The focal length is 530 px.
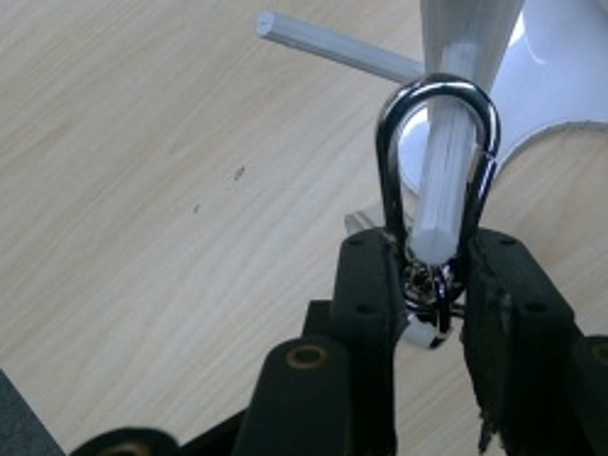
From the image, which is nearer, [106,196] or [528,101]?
[528,101]

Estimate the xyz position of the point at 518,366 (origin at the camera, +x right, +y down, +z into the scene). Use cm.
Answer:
(3.1, 2.0, 7.2)

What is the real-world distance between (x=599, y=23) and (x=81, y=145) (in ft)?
1.006

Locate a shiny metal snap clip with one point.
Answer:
(435,147)

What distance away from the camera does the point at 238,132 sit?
0.321 m

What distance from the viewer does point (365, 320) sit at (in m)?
0.076

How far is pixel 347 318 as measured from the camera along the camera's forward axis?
0.256ft

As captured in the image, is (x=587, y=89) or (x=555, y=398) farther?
(x=587, y=89)

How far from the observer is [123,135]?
0.339m

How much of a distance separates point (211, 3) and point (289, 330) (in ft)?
0.654

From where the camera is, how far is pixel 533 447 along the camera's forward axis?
0.248ft

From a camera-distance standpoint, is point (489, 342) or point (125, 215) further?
point (125, 215)

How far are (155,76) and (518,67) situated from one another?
8.37 inches

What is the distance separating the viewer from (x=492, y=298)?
0.082 meters

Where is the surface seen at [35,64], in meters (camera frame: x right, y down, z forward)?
(-0.163, -0.101, 0.355)

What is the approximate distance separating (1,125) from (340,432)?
36.6cm

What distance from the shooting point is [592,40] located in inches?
10.35

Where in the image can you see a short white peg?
(448,201)

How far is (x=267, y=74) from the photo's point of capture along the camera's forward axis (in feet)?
1.044
